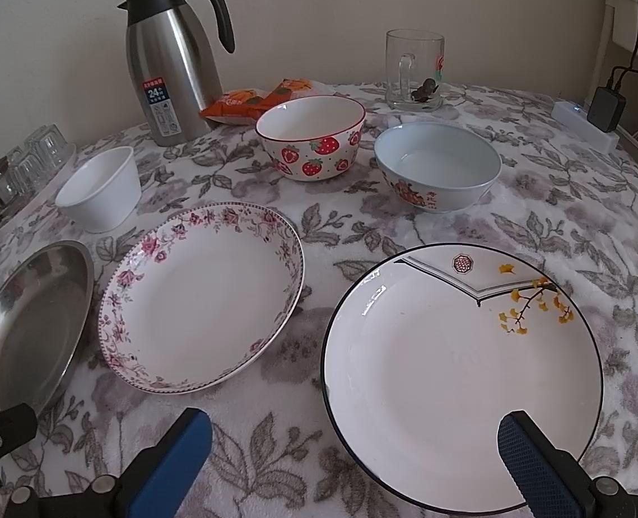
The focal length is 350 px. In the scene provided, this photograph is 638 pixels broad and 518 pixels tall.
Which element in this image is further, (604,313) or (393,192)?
(393,192)

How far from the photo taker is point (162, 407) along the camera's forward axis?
0.714ft

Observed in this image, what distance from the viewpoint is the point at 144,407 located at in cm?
21.9

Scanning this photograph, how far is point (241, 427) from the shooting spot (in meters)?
0.20

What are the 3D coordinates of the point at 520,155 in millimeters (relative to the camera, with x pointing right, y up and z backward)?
(246, 140, -367)

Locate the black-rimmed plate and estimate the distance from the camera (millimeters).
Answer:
(457, 380), 200 millimeters

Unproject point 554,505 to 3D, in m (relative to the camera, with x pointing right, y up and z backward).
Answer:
(0.056, -0.057, -0.051)

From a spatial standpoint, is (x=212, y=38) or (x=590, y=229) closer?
(x=590, y=229)

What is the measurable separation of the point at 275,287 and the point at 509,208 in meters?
0.24

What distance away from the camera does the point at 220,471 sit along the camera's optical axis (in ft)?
0.60

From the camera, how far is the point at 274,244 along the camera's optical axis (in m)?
0.29

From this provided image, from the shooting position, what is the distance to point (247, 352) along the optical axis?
23.1 cm

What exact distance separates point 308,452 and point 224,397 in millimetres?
70

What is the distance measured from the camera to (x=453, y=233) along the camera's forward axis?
0.948 feet

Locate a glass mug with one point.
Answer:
[413, 69]

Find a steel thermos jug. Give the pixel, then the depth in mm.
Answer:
[172, 61], 400 mm

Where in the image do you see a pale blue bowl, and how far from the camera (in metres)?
[438, 173], 0.317 metres

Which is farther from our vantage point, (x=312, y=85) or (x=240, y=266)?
(x=312, y=85)

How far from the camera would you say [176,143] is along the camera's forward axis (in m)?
0.49

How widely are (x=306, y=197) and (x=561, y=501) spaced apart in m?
0.33

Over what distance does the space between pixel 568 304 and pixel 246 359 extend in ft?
0.76

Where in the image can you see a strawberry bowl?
(310, 137)
